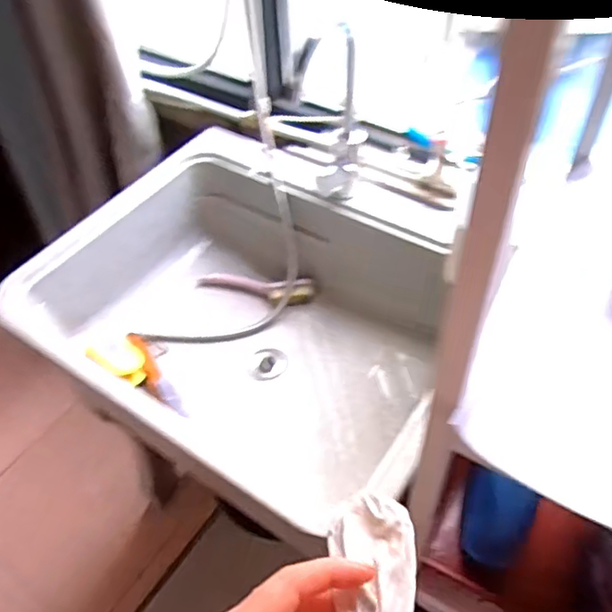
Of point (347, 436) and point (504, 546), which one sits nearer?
point (504, 546)

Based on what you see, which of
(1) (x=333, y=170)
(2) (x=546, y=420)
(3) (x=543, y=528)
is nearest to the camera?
(2) (x=546, y=420)

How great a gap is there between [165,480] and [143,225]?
716 millimetres

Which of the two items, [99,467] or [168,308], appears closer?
[168,308]

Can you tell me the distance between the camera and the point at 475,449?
0.451 m

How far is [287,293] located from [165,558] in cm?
80.0

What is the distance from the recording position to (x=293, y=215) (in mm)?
1043

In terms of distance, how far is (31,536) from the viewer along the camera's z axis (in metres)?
1.492

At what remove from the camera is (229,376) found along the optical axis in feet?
3.332

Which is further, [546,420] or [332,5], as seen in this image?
[332,5]

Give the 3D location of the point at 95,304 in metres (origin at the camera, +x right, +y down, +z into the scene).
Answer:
(-0.388, -0.002, 1.063)

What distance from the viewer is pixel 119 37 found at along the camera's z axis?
119.1 cm

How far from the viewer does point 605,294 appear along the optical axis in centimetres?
55.6

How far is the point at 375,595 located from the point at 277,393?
0.706 m

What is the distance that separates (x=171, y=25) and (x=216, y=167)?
0.400 metres

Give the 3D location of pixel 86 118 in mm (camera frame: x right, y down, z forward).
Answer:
(-510, -437, 1347)

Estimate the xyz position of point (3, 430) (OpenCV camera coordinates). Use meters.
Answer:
(-0.853, 0.350, 1.629)

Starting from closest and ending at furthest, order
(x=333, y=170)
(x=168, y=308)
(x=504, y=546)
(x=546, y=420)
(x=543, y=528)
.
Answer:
(x=546, y=420) < (x=504, y=546) < (x=543, y=528) < (x=333, y=170) < (x=168, y=308)

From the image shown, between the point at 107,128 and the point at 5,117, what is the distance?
38.9 cm

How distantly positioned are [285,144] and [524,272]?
64.5 cm

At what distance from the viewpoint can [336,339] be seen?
41.65 inches

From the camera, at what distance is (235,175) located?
109.1 centimetres

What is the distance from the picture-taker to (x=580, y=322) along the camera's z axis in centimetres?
54.8
